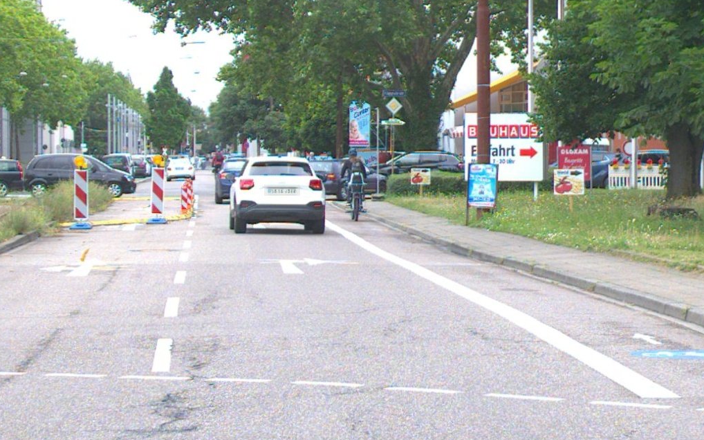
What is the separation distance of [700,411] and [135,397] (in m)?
3.30

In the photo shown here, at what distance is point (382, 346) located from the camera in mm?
16825

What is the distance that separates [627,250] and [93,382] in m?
16.3

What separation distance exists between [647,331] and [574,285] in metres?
5.89

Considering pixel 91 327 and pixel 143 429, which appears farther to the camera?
pixel 91 327

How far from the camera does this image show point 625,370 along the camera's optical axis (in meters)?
15.4

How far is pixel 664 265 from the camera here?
26.2 m

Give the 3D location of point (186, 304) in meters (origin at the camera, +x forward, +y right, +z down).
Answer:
(21.47, -1.49, 0.76)

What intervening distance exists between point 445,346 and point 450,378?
2.15 metres

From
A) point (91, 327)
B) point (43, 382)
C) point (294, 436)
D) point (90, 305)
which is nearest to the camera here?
point (294, 436)

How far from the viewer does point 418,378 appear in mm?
14776

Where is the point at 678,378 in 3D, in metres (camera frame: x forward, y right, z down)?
(15.03, 2.08, 1.00)

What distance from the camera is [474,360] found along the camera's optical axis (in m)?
16.0

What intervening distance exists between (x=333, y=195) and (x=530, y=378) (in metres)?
31.1

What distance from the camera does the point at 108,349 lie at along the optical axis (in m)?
17.1

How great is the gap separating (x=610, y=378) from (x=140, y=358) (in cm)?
346

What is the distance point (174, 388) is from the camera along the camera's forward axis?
47.1 ft

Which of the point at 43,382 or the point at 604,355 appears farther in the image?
the point at 604,355

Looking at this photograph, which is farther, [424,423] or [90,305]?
[90,305]

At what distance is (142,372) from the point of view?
15331 millimetres

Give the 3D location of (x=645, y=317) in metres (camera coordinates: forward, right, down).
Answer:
(19.76, 2.45, 0.81)

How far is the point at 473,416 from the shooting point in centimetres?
1298

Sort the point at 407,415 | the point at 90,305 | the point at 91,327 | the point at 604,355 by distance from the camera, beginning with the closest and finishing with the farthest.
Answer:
the point at 407,415 < the point at 604,355 < the point at 91,327 < the point at 90,305
